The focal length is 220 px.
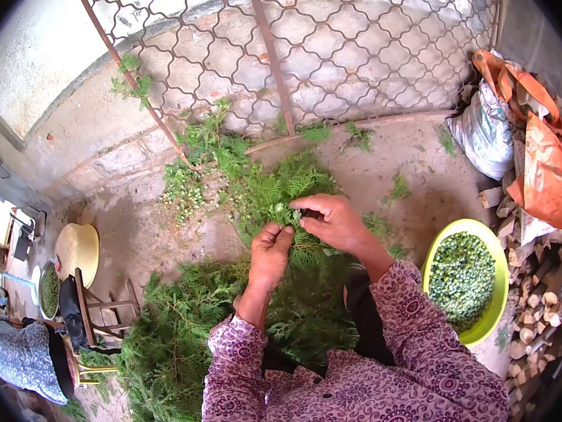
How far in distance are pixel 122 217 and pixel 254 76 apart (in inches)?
41.34

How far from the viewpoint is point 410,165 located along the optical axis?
0.889 m

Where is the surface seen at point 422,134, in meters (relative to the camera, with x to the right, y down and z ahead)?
(0.793, -0.427, 0.962)

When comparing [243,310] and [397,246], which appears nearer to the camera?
[243,310]

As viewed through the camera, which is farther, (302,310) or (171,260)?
(171,260)

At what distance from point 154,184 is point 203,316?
0.816m

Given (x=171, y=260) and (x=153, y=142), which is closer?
(x=171, y=260)

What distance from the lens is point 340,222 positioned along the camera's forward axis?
11.54 inches

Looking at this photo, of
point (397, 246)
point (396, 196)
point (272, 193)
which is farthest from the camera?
point (396, 196)

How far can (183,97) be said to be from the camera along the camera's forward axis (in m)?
0.830

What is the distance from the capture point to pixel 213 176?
100.5 cm

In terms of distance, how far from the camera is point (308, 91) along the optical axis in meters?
0.859

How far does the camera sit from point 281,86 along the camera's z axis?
0.757 metres

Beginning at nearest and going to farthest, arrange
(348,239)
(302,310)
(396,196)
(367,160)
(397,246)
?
(348,239), (302,310), (397,246), (396,196), (367,160)

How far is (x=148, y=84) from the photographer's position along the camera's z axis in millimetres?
614

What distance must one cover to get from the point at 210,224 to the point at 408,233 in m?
0.848

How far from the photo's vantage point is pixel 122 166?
1029mm

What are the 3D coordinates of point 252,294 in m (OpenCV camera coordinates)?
(-0.043, 0.127, 0.309)

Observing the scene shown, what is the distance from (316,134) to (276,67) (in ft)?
1.292

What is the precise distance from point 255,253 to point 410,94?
1.167 metres

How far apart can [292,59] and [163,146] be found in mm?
775

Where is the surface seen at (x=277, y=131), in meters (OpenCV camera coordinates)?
(-0.015, -0.382, 0.990)

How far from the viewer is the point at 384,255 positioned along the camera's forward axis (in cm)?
28.1
